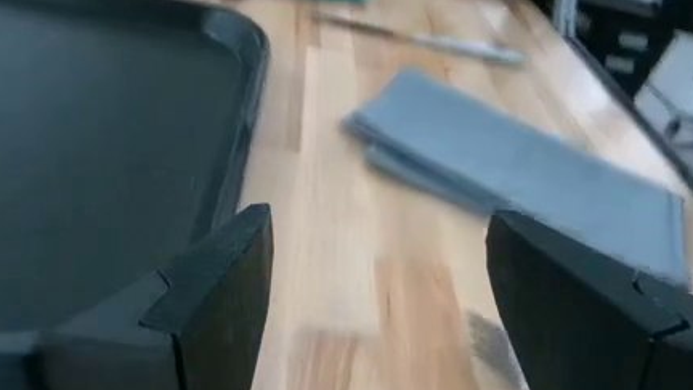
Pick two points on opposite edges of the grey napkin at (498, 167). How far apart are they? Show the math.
Actual span: about 19.6 cm
Opposite edges: (365, 104), (685, 257)
Span in the image = sqrt((685 - 365)^2 + (257 - 104)^2) = 355 px
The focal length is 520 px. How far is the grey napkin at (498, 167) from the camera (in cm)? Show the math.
Depth = focal length * actual span / span in the image = 520 * 19.6 / 355 = 28.7 cm
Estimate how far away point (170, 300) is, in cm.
6.6
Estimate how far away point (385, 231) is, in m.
0.254
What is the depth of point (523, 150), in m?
0.320
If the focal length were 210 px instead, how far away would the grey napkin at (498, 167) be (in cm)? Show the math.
Depth = focal length * actual span / span in the image = 210 * 19.6 / 355 = 11.6 cm
